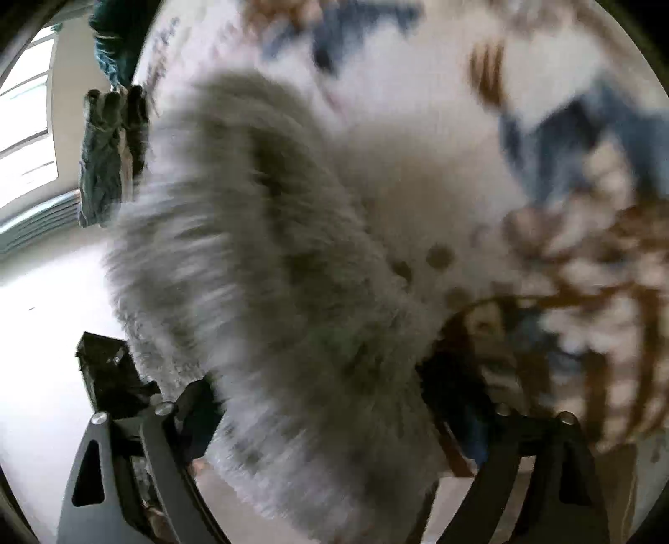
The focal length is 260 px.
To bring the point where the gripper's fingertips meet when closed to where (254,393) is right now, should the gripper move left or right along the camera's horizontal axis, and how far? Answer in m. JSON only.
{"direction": "left", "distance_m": 0.028}

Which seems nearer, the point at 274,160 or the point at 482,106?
the point at 482,106

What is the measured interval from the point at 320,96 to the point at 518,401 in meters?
0.176

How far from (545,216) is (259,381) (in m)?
0.115

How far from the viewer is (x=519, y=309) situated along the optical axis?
0.271ft

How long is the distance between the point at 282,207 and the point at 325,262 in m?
0.028

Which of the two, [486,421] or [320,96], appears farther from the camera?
[320,96]

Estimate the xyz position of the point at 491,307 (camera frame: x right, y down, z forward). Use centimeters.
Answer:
(6.5, 0.9, 9.1)

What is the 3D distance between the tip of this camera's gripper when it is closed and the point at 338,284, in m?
0.046

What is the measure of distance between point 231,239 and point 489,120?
0.101 metres

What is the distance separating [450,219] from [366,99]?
2.45 inches

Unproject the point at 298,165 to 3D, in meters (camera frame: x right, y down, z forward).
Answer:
(-0.014, -0.049, 0.099)

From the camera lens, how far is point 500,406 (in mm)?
97

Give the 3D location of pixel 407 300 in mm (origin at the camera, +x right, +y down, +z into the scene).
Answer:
(33, 7, 110)

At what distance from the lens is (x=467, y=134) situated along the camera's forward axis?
7.2 cm

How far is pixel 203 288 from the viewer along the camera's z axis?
82mm

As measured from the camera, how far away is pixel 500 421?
0.239 ft

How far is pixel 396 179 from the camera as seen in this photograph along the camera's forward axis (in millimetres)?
98

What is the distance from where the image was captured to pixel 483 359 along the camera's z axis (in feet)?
0.322

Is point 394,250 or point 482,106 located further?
point 394,250

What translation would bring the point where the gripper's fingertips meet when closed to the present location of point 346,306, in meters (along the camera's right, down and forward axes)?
(0.005, -0.028, -0.027)

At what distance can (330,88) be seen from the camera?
0.096 metres

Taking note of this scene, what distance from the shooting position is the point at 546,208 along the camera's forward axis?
0.210 feet

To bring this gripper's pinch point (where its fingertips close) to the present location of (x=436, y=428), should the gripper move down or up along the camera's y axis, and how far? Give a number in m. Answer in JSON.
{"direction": "down", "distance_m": 0.037}

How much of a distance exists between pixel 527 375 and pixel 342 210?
0.365 ft
